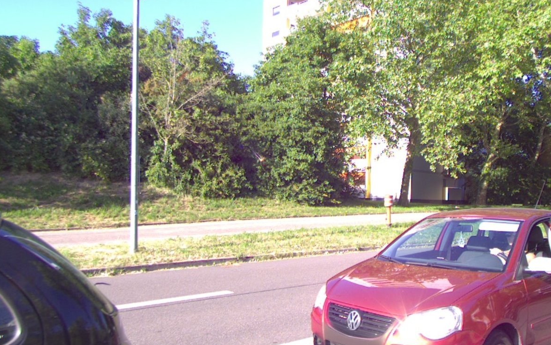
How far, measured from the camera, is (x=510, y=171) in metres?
39.7

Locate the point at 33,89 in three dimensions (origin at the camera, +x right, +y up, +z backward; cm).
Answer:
(-1145, 377, -2288)

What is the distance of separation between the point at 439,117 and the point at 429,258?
20.5 m

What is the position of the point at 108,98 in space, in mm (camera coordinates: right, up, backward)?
(-8179, 3455, -23451)

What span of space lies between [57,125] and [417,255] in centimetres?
2006

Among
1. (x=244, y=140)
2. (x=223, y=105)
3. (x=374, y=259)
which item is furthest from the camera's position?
(x=223, y=105)

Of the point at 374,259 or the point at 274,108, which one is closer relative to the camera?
the point at 374,259

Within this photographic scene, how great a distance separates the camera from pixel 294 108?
81.7 ft

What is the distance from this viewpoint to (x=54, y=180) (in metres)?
19.8

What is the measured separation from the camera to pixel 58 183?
19649 millimetres

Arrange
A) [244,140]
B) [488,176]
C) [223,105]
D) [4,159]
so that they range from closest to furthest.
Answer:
[4,159] → [244,140] → [223,105] → [488,176]

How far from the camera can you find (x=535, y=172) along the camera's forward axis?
4185 centimetres

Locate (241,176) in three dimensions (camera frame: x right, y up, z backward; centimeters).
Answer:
(-166, -21, -2317)

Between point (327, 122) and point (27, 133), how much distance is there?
14.7 meters

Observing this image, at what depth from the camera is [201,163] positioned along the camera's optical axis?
2242 centimetres

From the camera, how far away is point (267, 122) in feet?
80.8

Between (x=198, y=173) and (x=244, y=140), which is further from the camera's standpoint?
(x=244, y=140)

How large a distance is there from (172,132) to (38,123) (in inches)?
221

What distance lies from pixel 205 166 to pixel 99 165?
15.2 ft

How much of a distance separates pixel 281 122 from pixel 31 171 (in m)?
11.6

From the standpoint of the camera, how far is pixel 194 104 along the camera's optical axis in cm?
2136

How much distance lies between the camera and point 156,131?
75.6ft

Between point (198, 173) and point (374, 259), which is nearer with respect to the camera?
point (374, 259)
